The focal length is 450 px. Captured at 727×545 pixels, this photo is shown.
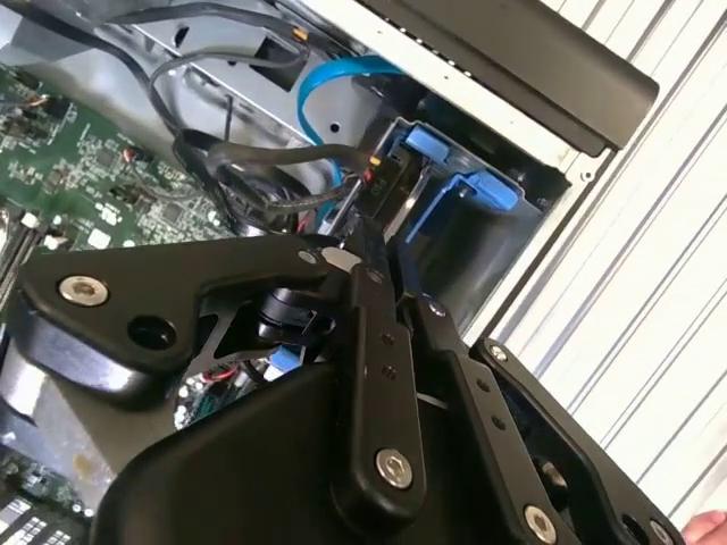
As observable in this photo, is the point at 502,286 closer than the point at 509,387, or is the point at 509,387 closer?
the point at 509,387

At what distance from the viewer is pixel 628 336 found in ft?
1.097

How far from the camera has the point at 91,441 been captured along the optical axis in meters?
0.063

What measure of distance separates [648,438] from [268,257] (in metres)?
0.364

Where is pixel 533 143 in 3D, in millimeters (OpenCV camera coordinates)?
(61, -45, 160)

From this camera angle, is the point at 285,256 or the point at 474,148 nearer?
the point at 285,256

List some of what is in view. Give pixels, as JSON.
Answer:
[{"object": "black wire connector", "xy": [385, 183]}, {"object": "blue disk wire", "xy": [306, 94]}]

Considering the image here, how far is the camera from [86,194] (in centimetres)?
31.1

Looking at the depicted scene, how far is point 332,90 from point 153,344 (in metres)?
0.180

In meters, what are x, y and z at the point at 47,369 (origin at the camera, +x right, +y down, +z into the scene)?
(-0.047, 0.015, 0.066)

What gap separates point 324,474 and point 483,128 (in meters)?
0.141

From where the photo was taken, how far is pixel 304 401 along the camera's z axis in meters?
0.080

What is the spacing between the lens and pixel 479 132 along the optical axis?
0.169 metres

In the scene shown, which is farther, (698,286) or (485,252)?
(698,286)

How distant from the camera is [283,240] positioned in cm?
11.9

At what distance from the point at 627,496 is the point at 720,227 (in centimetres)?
32.1

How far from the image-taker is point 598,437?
34.4cm

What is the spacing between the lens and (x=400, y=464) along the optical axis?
0.066 meters
